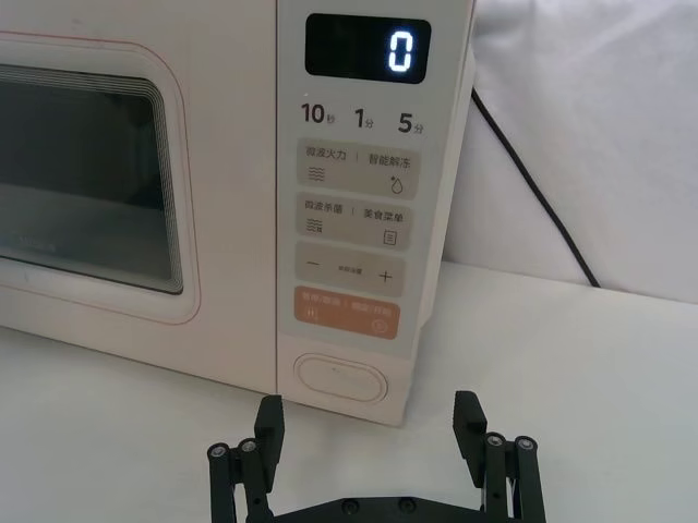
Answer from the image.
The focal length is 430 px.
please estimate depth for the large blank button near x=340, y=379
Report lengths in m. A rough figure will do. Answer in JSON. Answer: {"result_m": 0.25}
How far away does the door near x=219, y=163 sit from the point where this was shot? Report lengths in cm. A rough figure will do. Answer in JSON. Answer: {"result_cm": 21}
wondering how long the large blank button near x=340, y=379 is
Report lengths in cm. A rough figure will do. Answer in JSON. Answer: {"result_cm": 6}
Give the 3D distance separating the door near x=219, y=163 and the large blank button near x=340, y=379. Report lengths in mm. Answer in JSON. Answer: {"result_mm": 137}
